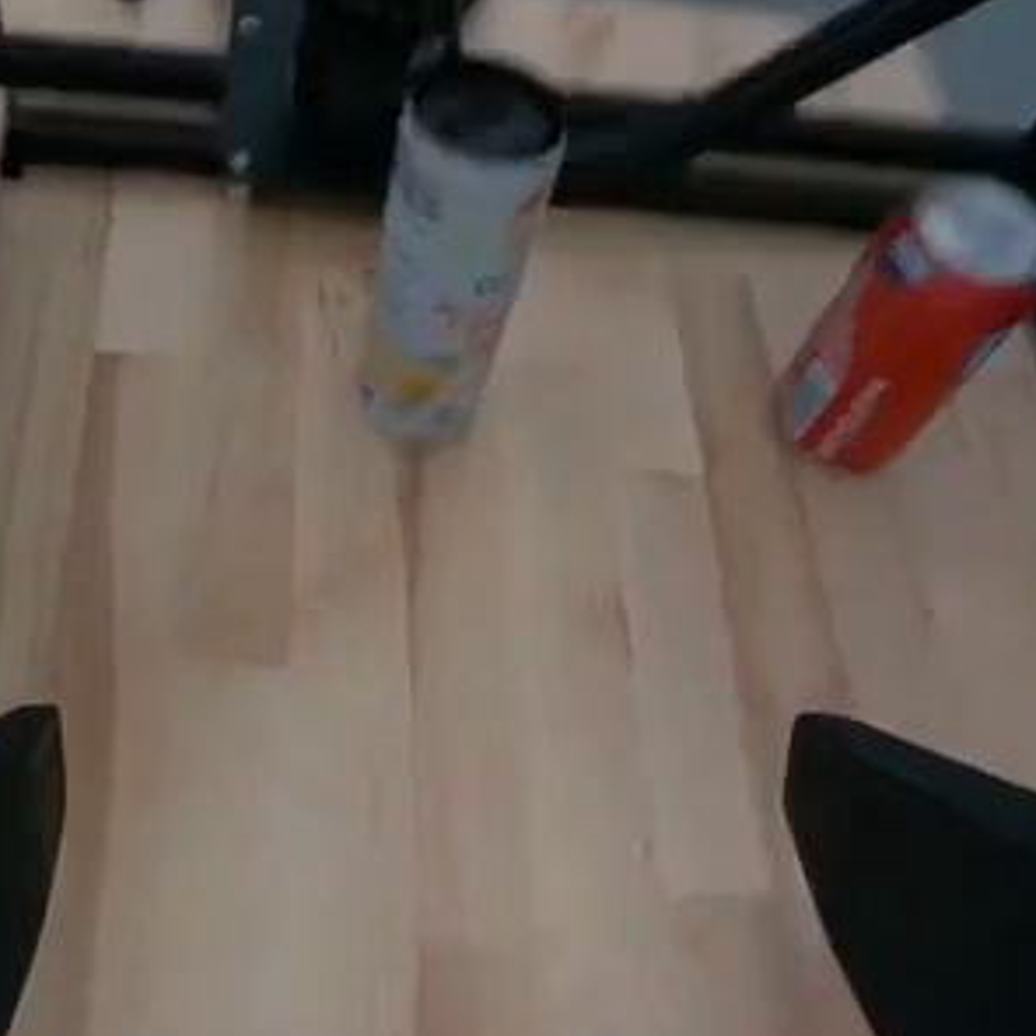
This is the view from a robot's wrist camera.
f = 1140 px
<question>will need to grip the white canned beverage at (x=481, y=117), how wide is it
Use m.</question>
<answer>0.053 m, roughly.</answer>
